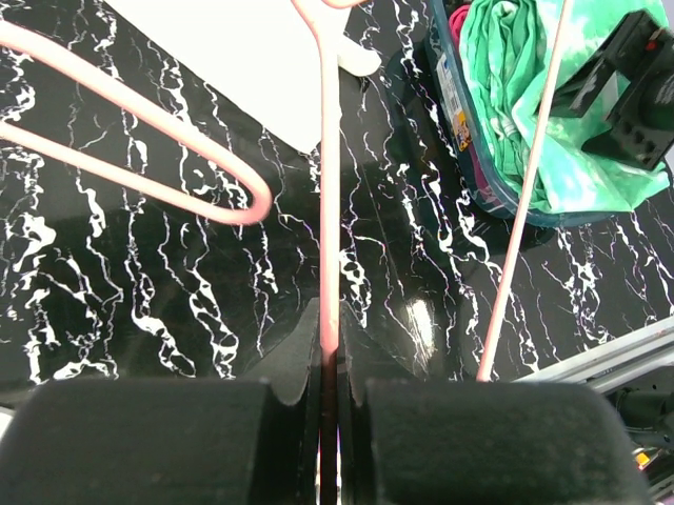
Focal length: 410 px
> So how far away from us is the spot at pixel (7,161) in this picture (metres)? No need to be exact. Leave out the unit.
0.41
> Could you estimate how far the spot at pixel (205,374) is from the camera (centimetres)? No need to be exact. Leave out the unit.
40
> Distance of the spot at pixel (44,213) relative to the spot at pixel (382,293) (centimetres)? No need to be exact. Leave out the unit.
36
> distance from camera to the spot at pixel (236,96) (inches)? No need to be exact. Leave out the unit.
19
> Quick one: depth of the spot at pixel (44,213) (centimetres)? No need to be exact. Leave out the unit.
40
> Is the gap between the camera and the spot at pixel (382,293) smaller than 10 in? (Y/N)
N
